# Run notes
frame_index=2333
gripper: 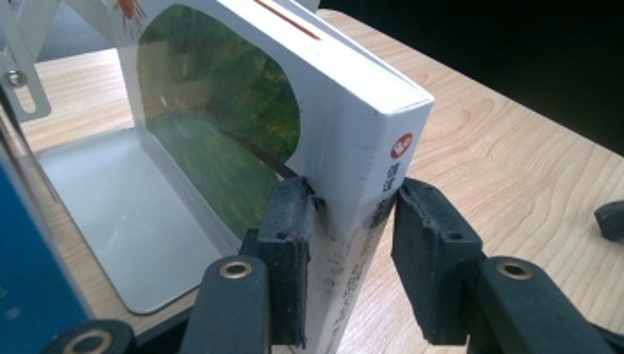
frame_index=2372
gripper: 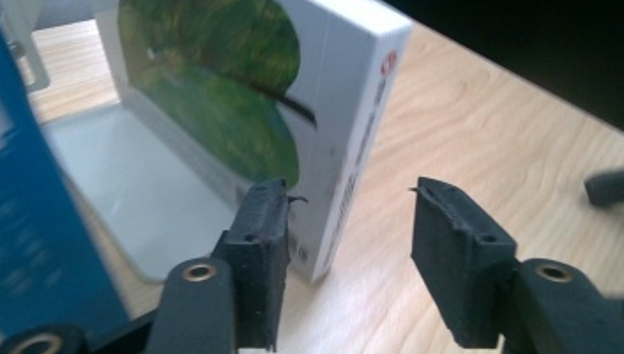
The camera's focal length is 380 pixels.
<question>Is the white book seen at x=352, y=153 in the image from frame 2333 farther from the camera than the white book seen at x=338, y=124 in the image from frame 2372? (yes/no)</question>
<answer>no</answer>
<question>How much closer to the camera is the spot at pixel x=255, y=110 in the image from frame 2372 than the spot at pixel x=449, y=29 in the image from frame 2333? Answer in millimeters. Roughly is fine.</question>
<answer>868 mm</answer>
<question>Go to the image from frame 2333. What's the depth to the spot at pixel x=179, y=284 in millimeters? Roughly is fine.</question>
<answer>180 mm</answer>
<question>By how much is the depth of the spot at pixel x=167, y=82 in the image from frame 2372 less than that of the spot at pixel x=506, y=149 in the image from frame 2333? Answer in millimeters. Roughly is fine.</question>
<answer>119 mm</answer>
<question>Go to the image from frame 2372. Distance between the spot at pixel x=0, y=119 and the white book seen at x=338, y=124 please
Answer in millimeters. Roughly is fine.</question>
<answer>88 mm</answer>
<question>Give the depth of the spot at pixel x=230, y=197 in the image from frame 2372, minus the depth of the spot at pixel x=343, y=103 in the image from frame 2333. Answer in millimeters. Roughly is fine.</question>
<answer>127 mm</answer>
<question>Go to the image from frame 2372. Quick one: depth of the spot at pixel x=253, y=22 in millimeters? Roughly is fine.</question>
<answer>131 mm</answer>
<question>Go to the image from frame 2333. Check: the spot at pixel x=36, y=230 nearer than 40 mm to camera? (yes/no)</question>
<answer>no</answer>
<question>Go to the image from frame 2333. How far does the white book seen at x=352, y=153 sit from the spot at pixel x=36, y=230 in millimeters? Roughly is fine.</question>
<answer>66 mm</answer>
